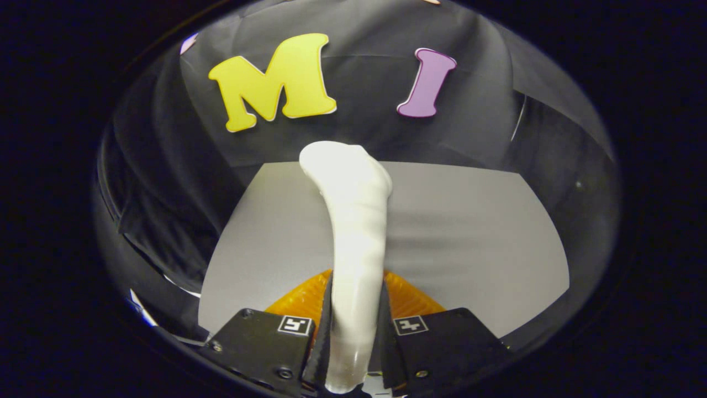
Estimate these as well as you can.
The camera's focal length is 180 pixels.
(1) Determine whether the surface at (x=474, y=310) is positioned at a distance of less than 320 millimeters from the camera. True or false?
Solution: true
(2) From where the camera sits, does the orange garment at (x=411, y=299) lie nearer than the black cloth wall at (x=365, y=127)? True or false?
Solution: true
(3) Please report the distance between the lens and the flat grey fabric sheet at (x=469, y=243).
Solution: From the lens, the flat grey fabric sheet at (x=469, y=243) is about 187 millimeters away.
(4) Which is at a greater distance from the camera, the white garment steamer at (x=353, y=221) or the surface at (x=323, y=115)?
Solution: Measured from the camera, the farther of the white garment steamer at (x=353, y=221) and the surface at (x=323, y=115) is the surface at (x=323, y=115).
(5) Which is more close to camera, the surface at (x=427, y=275) or the surface at (x=288, y=141)?
Solution: Between the surface at (x=427, y=275) and the surface at (x=288, y=141), the one closer to the camera is the surface at (x=427, y=275).
(6) Tell me the distance between the black cloth wall at (x=365, y=127) and the orange garment at (x=411, y=299).
Solution: The straight-line distance between the black cloth wall at (x=365, y=127) and the orange garment at (x=411, y=299) is 562 millimeters.
(7) Give me the depth of the surface at (x=449, y=202).
Solution: The surface at (x=449, y=202) sits 234 millimeters from the camera.
(8) Find the distance between the surface at (x=216, y=271) and the camera.
Solution: The z-distance from the camera to the surface at (x=216, y=271) is 156 millimeters.
